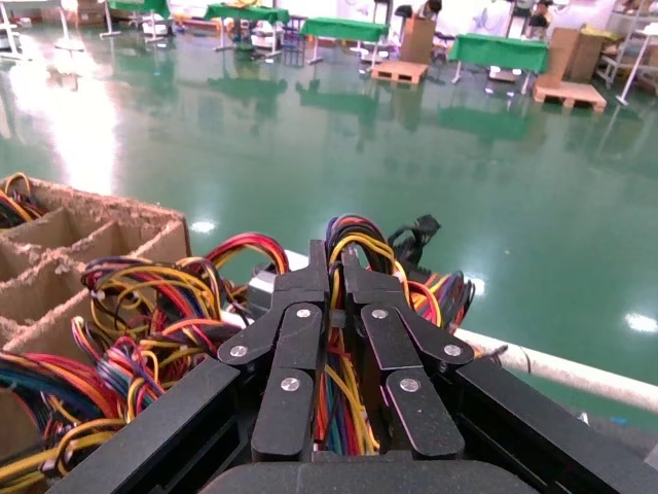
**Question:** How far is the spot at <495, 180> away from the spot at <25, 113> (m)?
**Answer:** 3.9

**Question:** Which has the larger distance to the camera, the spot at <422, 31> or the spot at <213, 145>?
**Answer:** spot at <422, 31>

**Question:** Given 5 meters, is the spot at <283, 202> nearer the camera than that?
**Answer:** yes

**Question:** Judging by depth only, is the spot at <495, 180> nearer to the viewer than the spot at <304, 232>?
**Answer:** no

